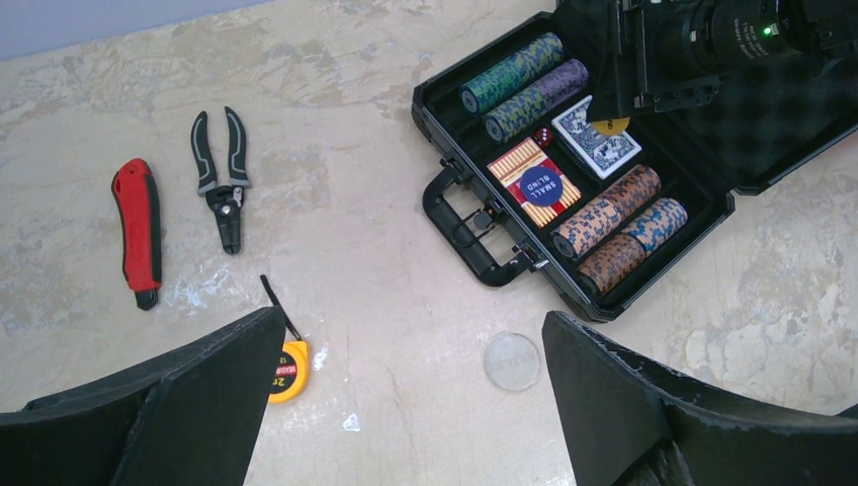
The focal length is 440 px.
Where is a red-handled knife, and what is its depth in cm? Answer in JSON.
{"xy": [135, 191], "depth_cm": 45.4}
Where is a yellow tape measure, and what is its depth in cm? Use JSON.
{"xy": [290, 375], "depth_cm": 41.5}
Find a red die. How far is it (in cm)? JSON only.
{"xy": [543, 137], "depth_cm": 50.6}
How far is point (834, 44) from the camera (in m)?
0.242
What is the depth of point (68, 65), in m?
0.513
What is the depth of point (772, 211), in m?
0.532
